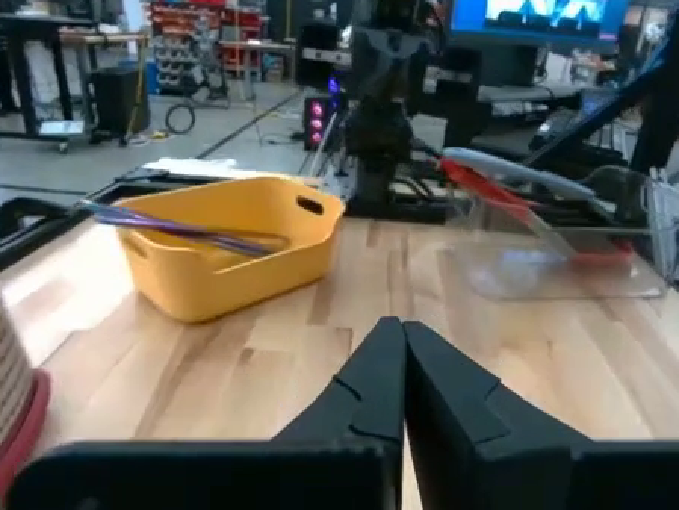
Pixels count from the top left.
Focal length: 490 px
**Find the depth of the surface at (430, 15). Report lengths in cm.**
50.8 cm

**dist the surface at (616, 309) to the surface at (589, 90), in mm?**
918 mm

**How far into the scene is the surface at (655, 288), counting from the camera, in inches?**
20.5 in

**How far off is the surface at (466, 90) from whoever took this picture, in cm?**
51.0 cm

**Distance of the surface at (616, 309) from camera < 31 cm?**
No

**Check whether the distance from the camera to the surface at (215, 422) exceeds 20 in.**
No

